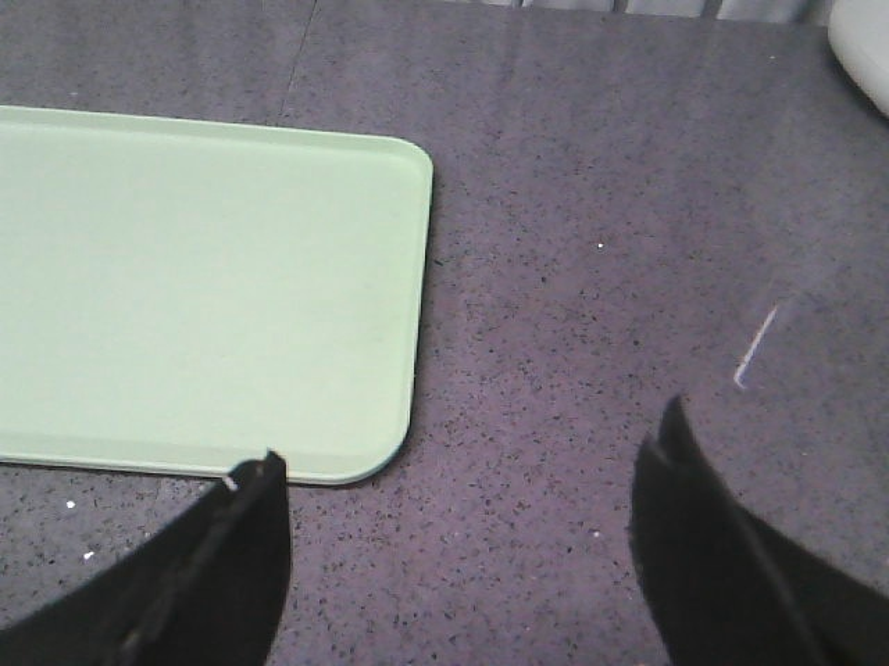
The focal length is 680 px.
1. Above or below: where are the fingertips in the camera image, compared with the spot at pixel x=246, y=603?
Above.
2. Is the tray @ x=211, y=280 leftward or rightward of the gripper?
Left.
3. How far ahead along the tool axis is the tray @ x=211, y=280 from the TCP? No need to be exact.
Approximately 27 centimeters.
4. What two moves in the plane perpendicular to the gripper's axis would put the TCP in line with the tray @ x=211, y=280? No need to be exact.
Left by 14 centimeters, then down by 5 centimeters.
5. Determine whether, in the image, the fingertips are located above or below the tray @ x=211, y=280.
Below.
